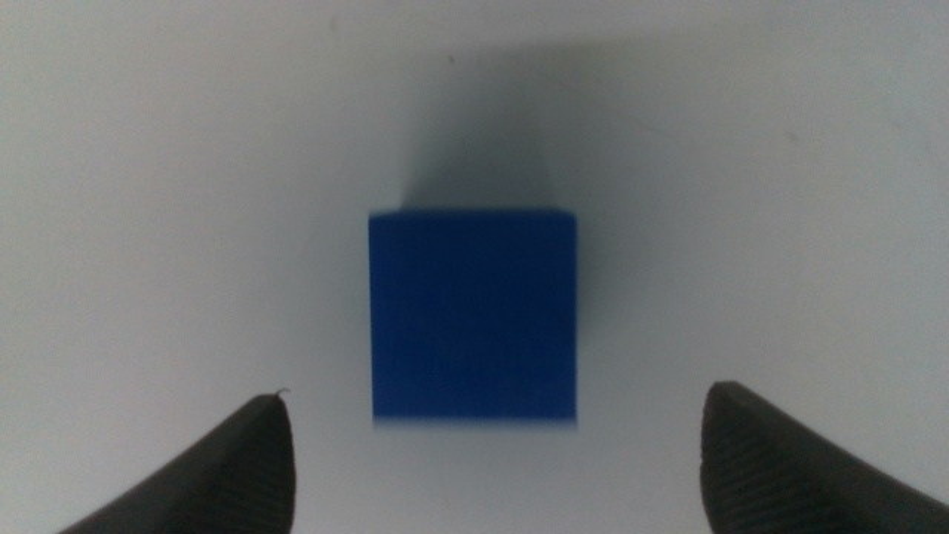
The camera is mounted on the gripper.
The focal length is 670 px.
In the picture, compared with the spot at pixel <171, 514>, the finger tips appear higher.
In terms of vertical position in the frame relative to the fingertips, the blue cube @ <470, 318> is further up.
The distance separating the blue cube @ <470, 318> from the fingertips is 1.8 inches.
